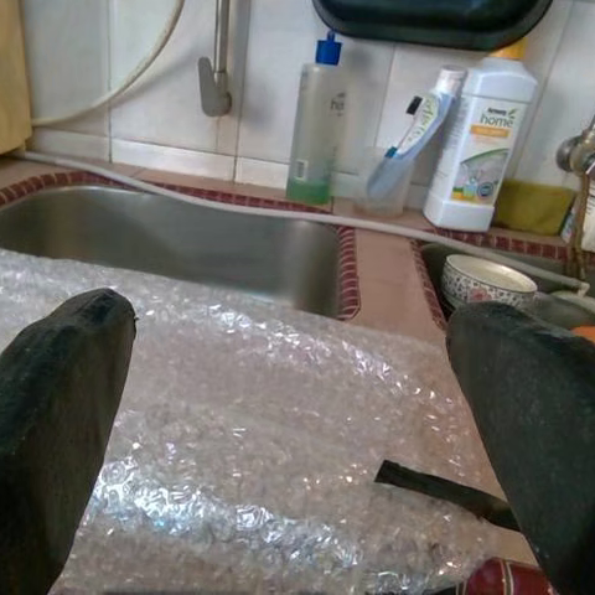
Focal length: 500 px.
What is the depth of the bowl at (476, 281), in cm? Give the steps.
True size ≈ 10.3 cm
Edges: (441, 281), (532, 281)
Size in pixels = 532 - 441 = 91 px
Depth = focal length × true size / size in pixels = 500 × 10.3 / 91 = 56.6 cm
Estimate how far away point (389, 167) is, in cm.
62.3
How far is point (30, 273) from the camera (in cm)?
32.7
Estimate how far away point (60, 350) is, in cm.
7.3
